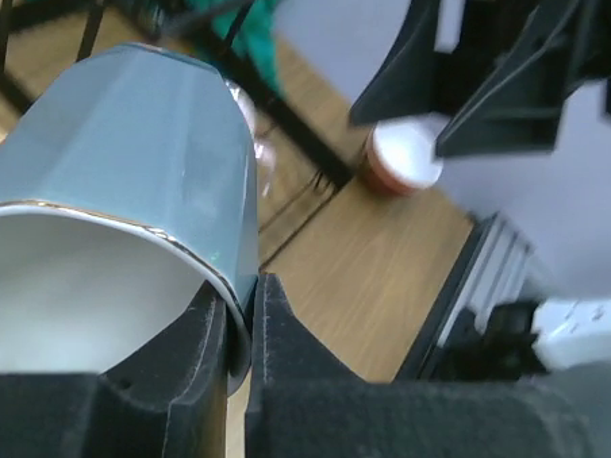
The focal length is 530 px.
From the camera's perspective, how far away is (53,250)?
0.492ft

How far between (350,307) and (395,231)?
0.531ft

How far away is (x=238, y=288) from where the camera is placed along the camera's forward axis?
4.61 inches

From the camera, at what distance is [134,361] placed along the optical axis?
83mm

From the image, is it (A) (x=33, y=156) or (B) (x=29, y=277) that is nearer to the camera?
(A) (x=33, y=156)

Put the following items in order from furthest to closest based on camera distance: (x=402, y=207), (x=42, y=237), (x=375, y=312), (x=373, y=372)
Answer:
(x=402, y=207) → (x=375, y=312) → (x=373, y=372) → (x=42, y=237)

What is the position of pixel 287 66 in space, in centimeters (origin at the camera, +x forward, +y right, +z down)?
(84.8, -3.0, -26.2)

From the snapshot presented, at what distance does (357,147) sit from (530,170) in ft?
0.92

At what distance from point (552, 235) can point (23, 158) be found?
0.93 m

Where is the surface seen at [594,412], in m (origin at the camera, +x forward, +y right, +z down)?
(0.752, 0.394, 0.251)

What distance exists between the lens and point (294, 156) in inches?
30.08

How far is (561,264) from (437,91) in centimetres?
66.4

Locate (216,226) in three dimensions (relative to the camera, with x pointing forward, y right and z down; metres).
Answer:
(0.123, -0.021, -0.001)

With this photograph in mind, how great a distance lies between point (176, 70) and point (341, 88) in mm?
799

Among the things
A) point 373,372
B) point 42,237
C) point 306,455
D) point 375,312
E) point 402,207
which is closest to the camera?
point 306,455

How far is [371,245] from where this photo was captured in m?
0.76

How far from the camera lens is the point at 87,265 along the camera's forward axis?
0.16 metres

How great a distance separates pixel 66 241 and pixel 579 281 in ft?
3.15

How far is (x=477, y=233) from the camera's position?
35.91 inches

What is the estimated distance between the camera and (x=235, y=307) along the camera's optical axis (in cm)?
11.4

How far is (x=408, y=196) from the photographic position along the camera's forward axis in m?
0.85

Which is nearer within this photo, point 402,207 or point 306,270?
point 306,270
